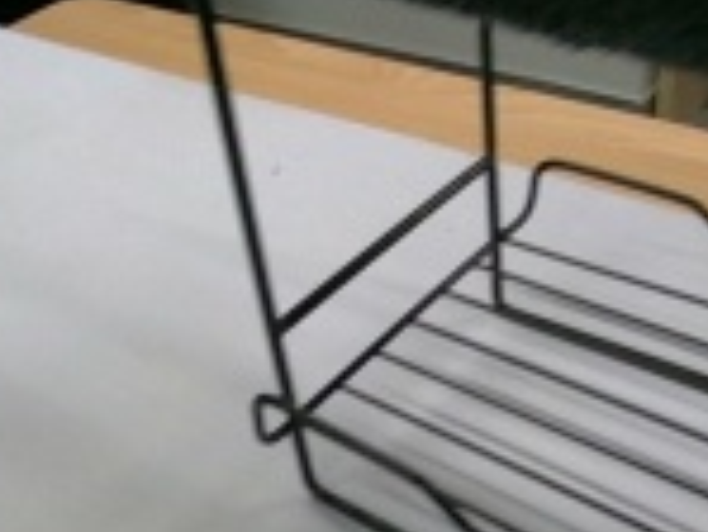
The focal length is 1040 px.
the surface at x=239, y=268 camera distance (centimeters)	41.8
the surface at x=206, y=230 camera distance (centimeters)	44.5
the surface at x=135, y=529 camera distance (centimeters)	31.0
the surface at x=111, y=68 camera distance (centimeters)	59.6
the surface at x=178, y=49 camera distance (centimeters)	64.9
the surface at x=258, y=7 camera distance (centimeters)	192.9
